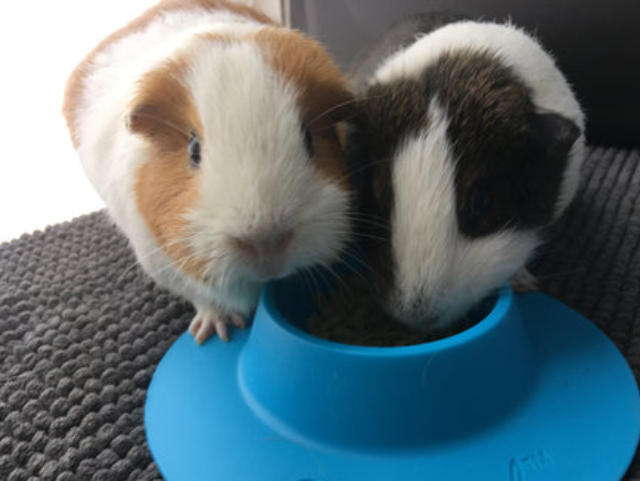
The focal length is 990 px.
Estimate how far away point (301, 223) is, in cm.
35.8
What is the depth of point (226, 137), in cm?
35.7
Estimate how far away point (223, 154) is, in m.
0.356
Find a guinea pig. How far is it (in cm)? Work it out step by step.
Pixel: (459, 161)
Edge pixels: (438, 326), (477, 22)
Span in the image = √((477 − 438)² + (326 − 22)²) = 306 px
Physical span ≈ 12.0 cm
Depth = focal length × physical span / span in the image = 990 × 12.0 / 306 = 38.8 cm
